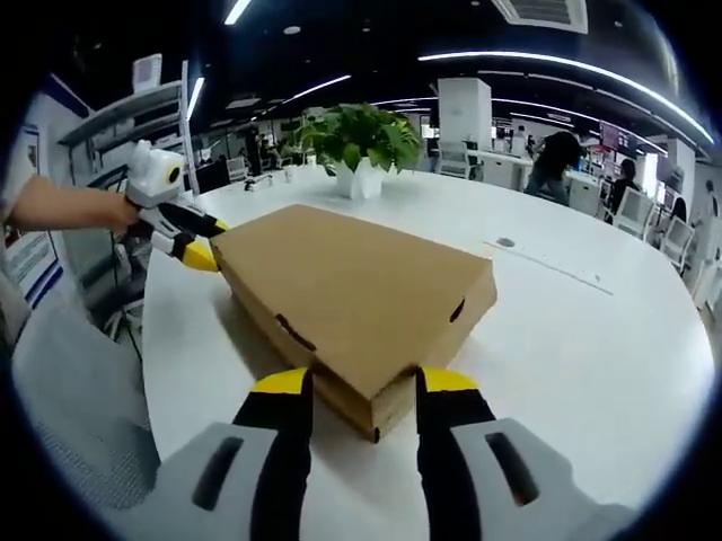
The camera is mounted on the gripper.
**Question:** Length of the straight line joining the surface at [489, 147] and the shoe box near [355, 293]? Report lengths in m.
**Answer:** About 6.04 m, straight-line.

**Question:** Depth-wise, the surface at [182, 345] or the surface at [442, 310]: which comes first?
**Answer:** The surface at [442, 310] is closest.

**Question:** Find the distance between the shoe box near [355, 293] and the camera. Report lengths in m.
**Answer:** Roughly 0.15 m from the viewpoint.

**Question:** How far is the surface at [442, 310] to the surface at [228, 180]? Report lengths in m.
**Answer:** About 3.04 m.

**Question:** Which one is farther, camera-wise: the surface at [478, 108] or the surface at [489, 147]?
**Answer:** Probably the surface at [489, 147].

